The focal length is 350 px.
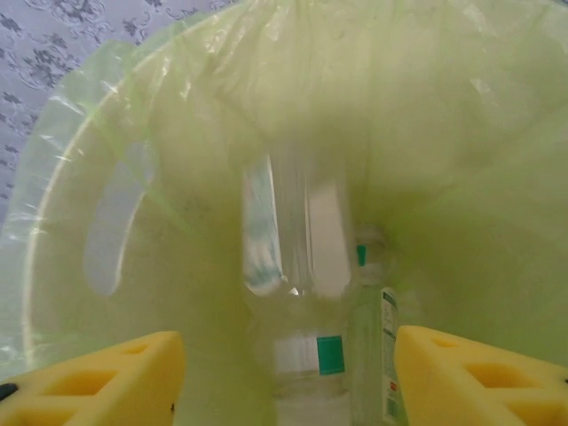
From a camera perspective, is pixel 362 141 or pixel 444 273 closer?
pixel 362 141

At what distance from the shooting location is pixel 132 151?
0.18 meters

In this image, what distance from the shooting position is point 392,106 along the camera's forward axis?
24.6 cm

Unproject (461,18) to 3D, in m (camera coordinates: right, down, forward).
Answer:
(0.093, -0.103, 0.181)

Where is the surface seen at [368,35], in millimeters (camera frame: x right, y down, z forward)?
(51, -108, 209)

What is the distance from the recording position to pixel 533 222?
20.9 centimetres

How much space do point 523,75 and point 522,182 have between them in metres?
0.06

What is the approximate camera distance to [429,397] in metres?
0.07

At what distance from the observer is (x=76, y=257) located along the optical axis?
0.15m

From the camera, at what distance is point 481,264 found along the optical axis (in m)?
0.27

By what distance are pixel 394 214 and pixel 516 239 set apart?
0.408 feet

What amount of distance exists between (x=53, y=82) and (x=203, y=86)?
0.20m

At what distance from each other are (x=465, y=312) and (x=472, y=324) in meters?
0.01

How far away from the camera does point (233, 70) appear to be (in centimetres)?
21.4

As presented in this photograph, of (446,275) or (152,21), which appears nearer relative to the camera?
(152,21)

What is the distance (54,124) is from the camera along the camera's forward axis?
0.16 m
